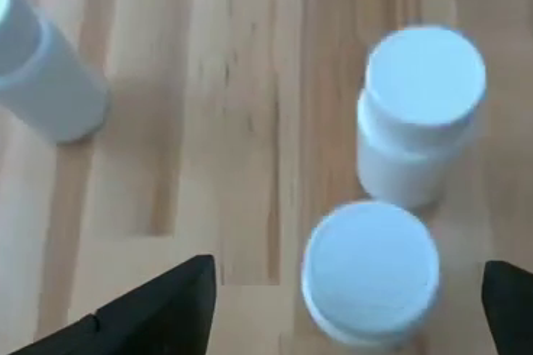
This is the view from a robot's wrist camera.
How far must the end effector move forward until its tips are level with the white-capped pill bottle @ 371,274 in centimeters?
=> 1.1 centimeters
